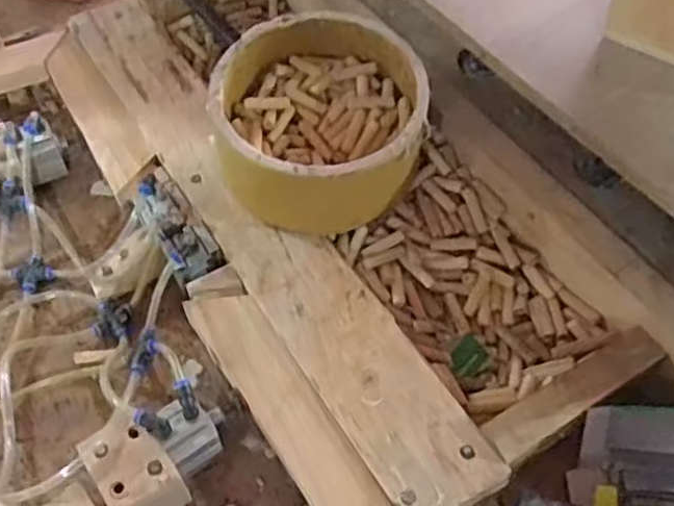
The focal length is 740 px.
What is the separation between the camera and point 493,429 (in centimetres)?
63.9

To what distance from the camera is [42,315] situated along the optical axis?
78.2 centimetres

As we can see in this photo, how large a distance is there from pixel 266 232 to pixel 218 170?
0.338 feet

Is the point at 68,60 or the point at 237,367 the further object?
the point at 68,60

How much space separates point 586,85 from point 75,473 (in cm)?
58.7

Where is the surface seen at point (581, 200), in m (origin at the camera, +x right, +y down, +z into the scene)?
(0.243, -0.052, 0.749)

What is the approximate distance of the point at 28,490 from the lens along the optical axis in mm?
660

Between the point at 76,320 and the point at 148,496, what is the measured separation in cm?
25.4

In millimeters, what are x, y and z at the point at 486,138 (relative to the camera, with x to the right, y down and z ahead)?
(160, -123, 808)

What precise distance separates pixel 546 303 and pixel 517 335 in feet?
0.148

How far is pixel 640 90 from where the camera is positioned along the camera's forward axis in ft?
2.346

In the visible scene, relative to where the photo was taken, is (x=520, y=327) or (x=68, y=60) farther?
(x=68, y=60)

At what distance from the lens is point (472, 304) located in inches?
30.31

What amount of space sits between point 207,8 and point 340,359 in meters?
0.538

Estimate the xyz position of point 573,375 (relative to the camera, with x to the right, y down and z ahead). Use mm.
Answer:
(207, 107, 660)

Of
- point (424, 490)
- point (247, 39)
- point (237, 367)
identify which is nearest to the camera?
point (424, 490)

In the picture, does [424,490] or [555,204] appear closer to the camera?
[424,490]

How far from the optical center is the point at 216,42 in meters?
0.998

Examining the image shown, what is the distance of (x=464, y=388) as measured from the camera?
0.728 metres

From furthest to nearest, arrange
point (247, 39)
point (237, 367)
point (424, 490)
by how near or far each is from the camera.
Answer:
1. point (247, 39)
2. point (237, 367)
3. point (424, 490)

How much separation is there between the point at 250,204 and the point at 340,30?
8.38 inches

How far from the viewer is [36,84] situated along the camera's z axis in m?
0.995

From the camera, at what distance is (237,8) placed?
1037mm
